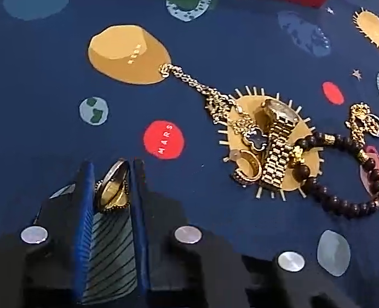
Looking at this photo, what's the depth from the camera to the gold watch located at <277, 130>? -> 17.4 centimetres
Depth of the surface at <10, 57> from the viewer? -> 14.7 centimetres
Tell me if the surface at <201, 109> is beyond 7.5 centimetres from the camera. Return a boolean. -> True
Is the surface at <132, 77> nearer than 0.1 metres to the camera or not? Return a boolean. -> False
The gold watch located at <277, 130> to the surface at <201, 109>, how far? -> 4.2 centimetres
